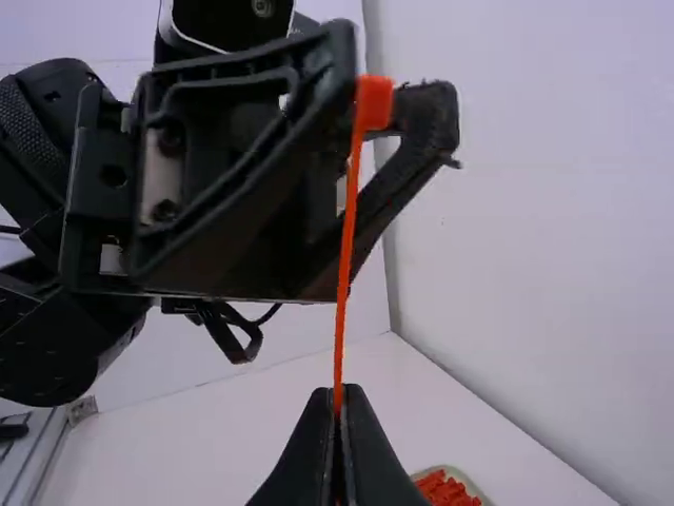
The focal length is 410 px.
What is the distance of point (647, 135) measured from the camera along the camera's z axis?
40.5 centimetres

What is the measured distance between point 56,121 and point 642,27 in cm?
49.5

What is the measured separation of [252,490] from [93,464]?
0.276 metres

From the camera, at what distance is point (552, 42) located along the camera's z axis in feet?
1.582

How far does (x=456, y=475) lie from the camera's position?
1.707 feet

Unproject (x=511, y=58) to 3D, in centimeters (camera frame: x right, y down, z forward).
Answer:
(22.8, -26.3, 54.1)

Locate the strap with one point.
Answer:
(347,274)

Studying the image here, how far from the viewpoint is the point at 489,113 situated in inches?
23.41

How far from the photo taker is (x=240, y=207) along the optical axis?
91 millimetres

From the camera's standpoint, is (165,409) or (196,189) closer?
(196,189)

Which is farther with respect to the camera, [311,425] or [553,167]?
[553,167]

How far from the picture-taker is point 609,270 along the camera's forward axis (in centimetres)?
46.3

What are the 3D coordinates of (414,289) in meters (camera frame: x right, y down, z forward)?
(0.162, 0.067, 0.880)

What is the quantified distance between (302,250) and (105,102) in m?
0.077

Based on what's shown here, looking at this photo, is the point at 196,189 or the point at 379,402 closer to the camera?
the point at 196,189

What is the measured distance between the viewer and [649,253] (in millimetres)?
420

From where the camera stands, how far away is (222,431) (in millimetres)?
670
